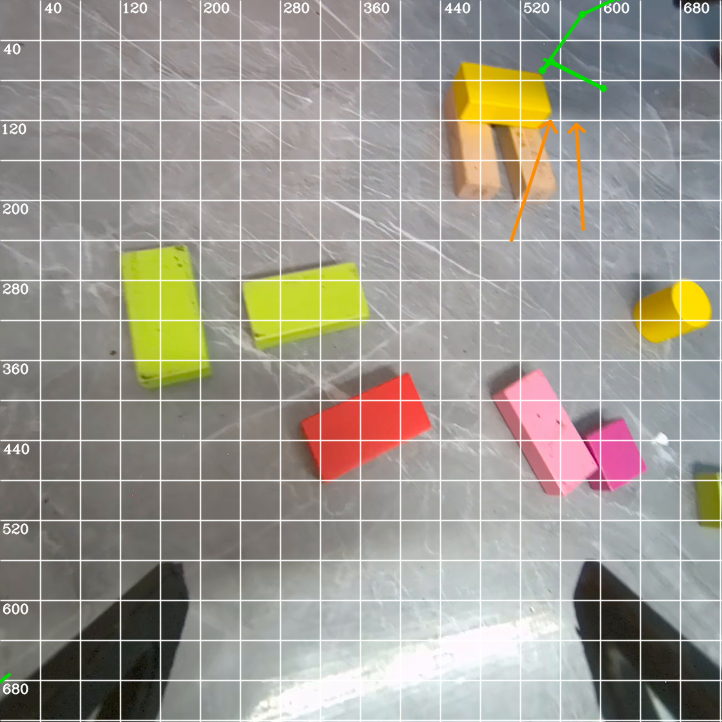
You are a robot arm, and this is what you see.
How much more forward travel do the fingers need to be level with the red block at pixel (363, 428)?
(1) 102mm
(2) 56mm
1
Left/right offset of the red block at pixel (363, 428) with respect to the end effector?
Left: 6mm.
